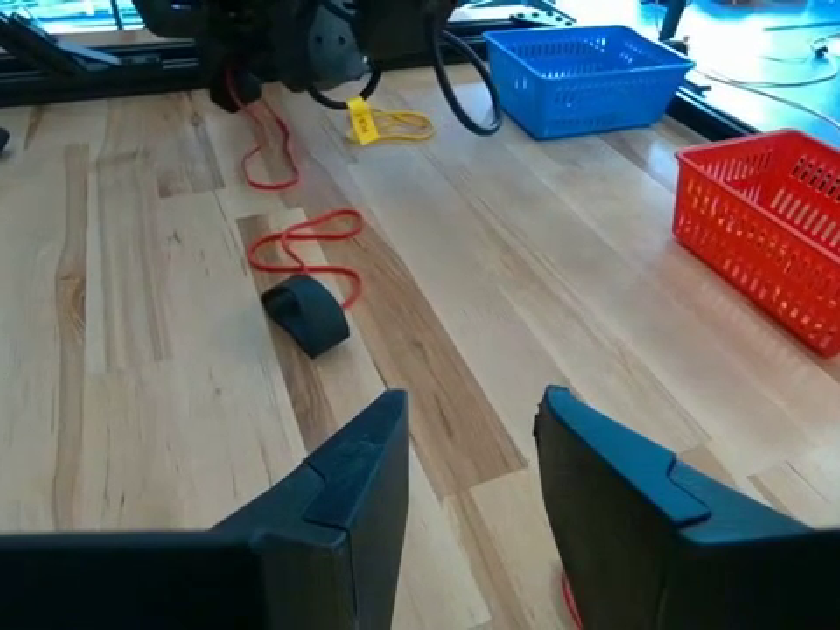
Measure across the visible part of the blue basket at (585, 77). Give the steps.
Physical span ≈ 15.5 cm
Edge pixels: (497, 86), (684, 73)
Span in the image = √((684 - 497)² + (86 - 73)²) = 187 px
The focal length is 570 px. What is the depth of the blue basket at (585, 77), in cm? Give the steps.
Distance = focal length · physical span / span in the image = 570 · 15.5 / 187 = 47.2 cm
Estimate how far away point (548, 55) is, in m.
0.54
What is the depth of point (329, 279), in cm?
33.1
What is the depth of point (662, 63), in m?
0.50
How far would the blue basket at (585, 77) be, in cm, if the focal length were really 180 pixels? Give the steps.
Distance = focal length · physical span / span in the image = 180 · 15.5 / 187 = 14.9 cm
